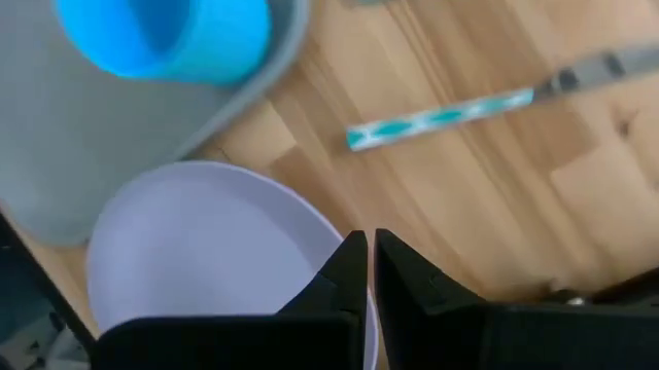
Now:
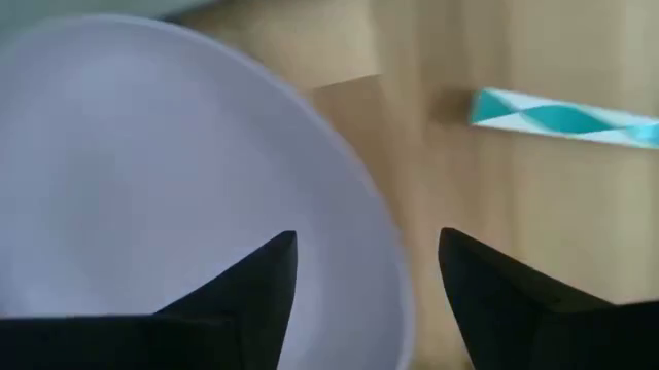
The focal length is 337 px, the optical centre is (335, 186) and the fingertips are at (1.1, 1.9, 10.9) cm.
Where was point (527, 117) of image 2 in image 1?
[375, 135]
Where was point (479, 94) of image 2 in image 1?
[346, 133]
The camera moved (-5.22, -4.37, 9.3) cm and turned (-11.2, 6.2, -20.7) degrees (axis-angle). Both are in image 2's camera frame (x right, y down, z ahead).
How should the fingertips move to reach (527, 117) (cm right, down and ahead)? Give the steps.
In image 1: (375, 135)
Lens distortion: small
Without the rotation = (375, 135) rotated by (11.2, -6.2, 20.7) degrees = (368, 79)
Shift in x = 368 - 527 = -159 px
Pixels from centre = 368 - 335 = 33 px
Depth = (focal length · move right - pixels from centre · move ahead) / shift = (337 · (-5.22) - 33 · 9.3) / (-159) = (-1759.14 - 306.9) / (-159) = -2066.04 / (-159) = 13.0 cm
Right of the camera = (x - centre x) · depth / focal length = (527 - 335) · 13.0 / 337 = 7.4 cm
Down from the camera = (y - centre y) · depth / focal length = (117 - 186) · 13.0 / 337 = -2.7 cm
From the fingertips = (right, down, depth) - fingertips = (7.4, -2.7, 13.0) - (1.1, 1.9, 10.9) = (6.3, -4.6, 2.1) cm
Would closing now pinch that exact spot? no
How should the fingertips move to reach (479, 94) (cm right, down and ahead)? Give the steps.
In image 1: (346, 133)
Lens distortion: small
Without the rotation = (346, 133) rotated by (11.2, -6.2, 20.7) degrees = (341, 65)
Shift in x = 341 - 479 = -138 px
Pixels from centre = 341 - 335 = 6 px
Depth = (focal length · move right - pixels from centre · move ahead) / shift = (337 · (-5.22) - 6 · 9.3) / (-138) = (-1759.14 - 55.8) / (-138) = -1814.94 / (-138) = 13.2 cm
Right of the camera = (x - centre x) · depth / focal length = (479 - 335) · 13.2 / 337 = 5.6 cm
Down from the camera = (y - centre y) · depth / focal length = (94 - 186) · 13.2 / 337 = -3.6 cm
From the fingertips = (right, down, depth) - fingertips = (5.6, -3.6, 13.2) - (1.1, 1.9, 10.9) = (4.5, -5.5, 2.3) cm
Would closing now pinch that exact spot? no
